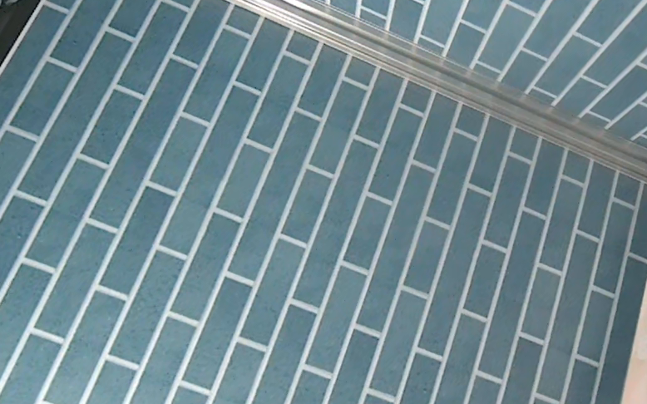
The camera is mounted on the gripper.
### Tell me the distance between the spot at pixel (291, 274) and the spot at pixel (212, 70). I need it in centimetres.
around 26.2 cm

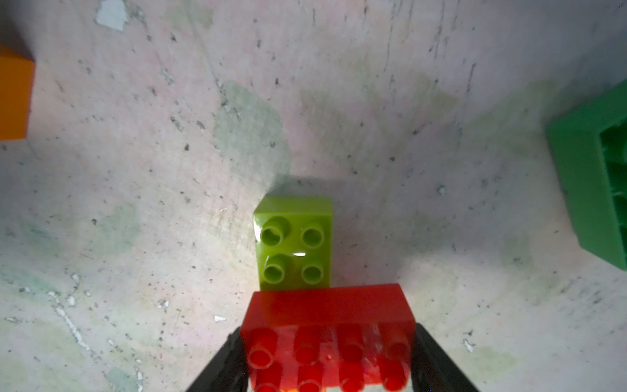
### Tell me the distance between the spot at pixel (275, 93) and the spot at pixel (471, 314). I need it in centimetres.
around 14.7 cm

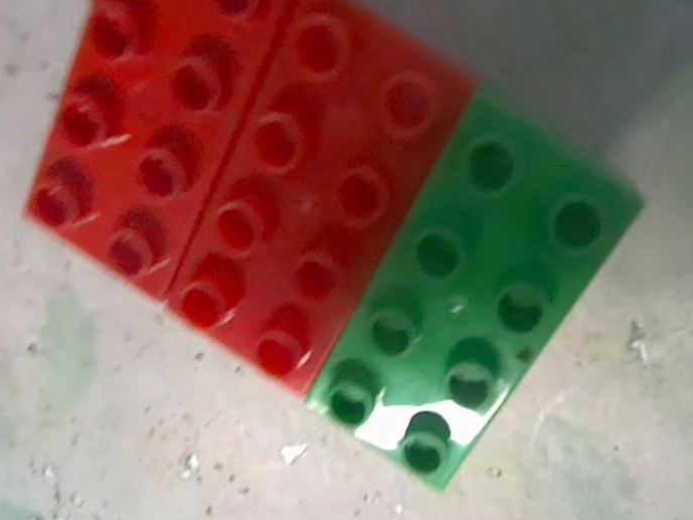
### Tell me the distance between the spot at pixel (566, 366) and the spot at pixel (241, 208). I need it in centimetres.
around 8.5 cm

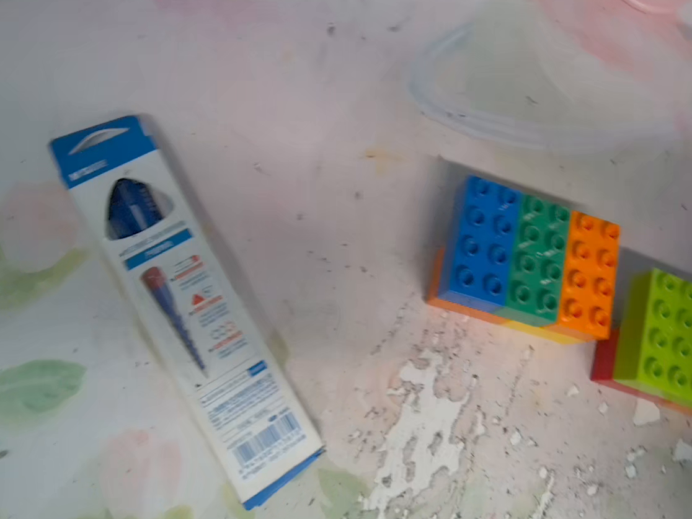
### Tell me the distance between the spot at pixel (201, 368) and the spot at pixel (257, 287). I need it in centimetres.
around 5.1 cm

